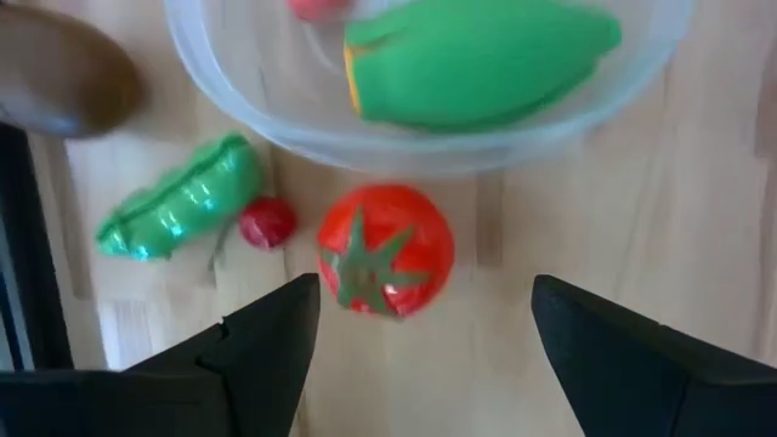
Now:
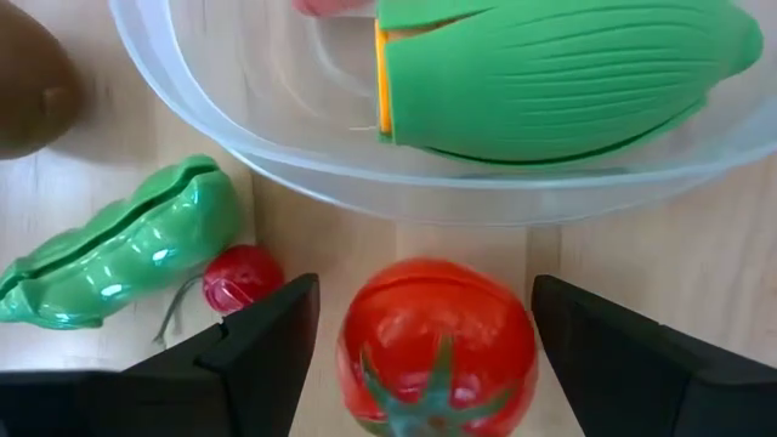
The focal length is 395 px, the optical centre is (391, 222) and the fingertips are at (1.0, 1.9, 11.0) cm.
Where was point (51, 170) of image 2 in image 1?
[122, 146]
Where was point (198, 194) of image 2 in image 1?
[232, 160]
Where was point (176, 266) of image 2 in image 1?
[220, 212]
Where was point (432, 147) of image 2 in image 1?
[389, 122]
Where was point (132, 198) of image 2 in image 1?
[185, 164]
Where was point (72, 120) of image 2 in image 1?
[134, 109]
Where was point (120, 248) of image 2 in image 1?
[182, 199]
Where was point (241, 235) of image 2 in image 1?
[265, 190]
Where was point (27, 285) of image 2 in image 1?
[120, 229]
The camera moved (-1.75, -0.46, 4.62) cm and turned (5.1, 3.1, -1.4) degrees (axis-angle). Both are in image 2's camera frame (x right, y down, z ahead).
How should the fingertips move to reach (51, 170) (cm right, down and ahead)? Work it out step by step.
In image 1: (122, 146)
Lens distortion: small
With the camera's turn undone = (122, 146) rotated by (-5.1, -3.1, 1.4) degrees = (95, 173)
Parallax in x = 95 - 51 = 44 px
Pixels from centre = 95 - 391 = -296 px
Depth = (focal length × move right - pixels from centre × move ahead) / parallax = (395 × (-1.75) - (-296) × 4.62) / 44 = (-691.25 - (-1367.52)) / 44 = 676.27 / 44 = 15.4 cm
Right of the camera ≈ -13.5 cm
Down from the camera ≈ -2.1 cm
From the fingertips = (right, down, depth) - fingertips = (-13.5, -2.1, 15.4) - (1.0, 1.9, 11.0) = (-14.5, -4.0, 4.4) cm
Between the fingers? no
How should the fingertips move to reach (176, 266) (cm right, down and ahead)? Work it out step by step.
In image 1: (220, 212)
Lens distortion: small
With the camera's turn undone = (220, 212) rotated by (-5.1, -3.1, 1.4) degrees = (194, 243)
Parallax in y = 243 - 266 = -23 px
Pixels from centre = 243 - 222 = 21 px
Depth = (focal length × move down - pixels from centre × move ahead) / parallax = (395 × (-0.46) - 21 × 4.62) / (-23) = (-181.7 - 97.02) / (-23) = -278.72 / (-23) = 12.1 cm
Right of the camera = (x - centre x) × depth / focal length = (176 - 391) × 12.1 / 395 = -6.6 cm
Down from the camera = (y - centre y) × depth / focal length = (266 - 222) × 12.1 / 395 = 1.3 cm
From the fingertips = (right, down, depth) - fingertips = (-6.6, 1.3, 12.1) - (1.0, 1.9, 11.0) = (-7.6, -0.6, 1.1) cm
Between the fingers? no
